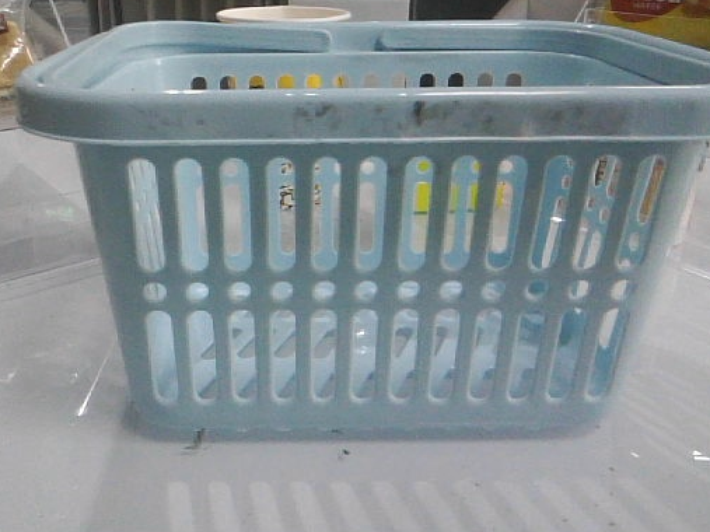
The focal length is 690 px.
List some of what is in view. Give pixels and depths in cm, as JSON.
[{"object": "clear acrylic display shelf", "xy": [702, 9], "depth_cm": 58.4}, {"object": "orange corn snack box", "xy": [649, 198], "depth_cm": 29.3}]
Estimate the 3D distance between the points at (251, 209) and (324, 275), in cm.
4.5
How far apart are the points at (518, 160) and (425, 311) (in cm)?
7.9
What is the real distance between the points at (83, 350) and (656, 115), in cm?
34.1
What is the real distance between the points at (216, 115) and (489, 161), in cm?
11.2
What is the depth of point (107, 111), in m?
0.25
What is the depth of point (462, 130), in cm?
25.7
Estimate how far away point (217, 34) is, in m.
0.46
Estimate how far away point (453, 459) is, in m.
0.34
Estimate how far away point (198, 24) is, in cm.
45.2
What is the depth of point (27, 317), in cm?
47.2
